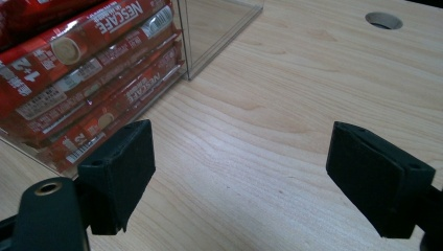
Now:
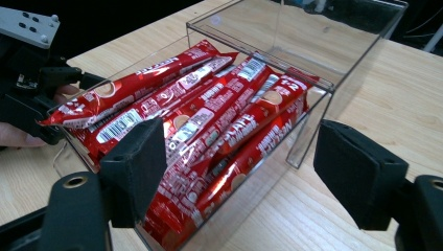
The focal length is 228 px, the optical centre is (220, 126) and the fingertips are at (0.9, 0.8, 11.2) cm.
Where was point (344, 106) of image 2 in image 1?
[241, 28]
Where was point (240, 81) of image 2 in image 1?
out of view
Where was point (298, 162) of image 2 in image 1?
[189, 74]
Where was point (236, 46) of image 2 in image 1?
out of view
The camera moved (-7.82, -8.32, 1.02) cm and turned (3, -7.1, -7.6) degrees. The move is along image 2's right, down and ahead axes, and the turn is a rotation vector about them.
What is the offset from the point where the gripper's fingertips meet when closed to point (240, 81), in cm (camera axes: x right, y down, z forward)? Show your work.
Match in image 1: out of view, so can't triangulate
Depth ~ 17.6 cm
Right of the camera = (x - centre x) * depth / focal length = (240 - 220) * 17.6 / 228 = 1.5 cm
Down from the camera = (y - centre y) * depth / focal length = (81 - 126) * 17.6 / 228 = -3.5 cm
From the fingertips = (right, down, depth) - fingertips = (1.5, -3.5, 17.6) - (0.9, 0.8, 11.2) = (0.6, -4.3, 6.4) cm
Between the fingers? no
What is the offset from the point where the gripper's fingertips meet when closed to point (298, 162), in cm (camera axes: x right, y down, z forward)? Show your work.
Match in image 1: (189, 74)
Lens distortion: small
Corrected for the turn = (189, 74) rotated by (-3, 7.1, 7.6) degrees = (224, 85)
Parallax in y = 85 - 162 = -77 px
Pixels from centre = 85 - 126 = -41 px
Depth = (focal length * move down - pixels from centre * move ahead) / parallax = (228 * (-8.32) - (-41) * 1.02) / (-77) = (-1896.96 - (-41.82)) / (-77) = -1855.14 / (-77) = 24.1 cm
Right of the camera = (x - centre x) * depth / focal length = (298 - 220) * 24.1 / 228 = 8.2 cm
Down from the camera = (y - centre y) * depth / focal length = (162 - 126) * 24.1 / 228 = 3.8 cm
From the fingertips = (right, down, depth) - fingertips = (8.2, 3.8, 24.1) - (0.9, 0.8, 11.2) = (7.3, 3.0, 12.9) cm
Between the fingers? no
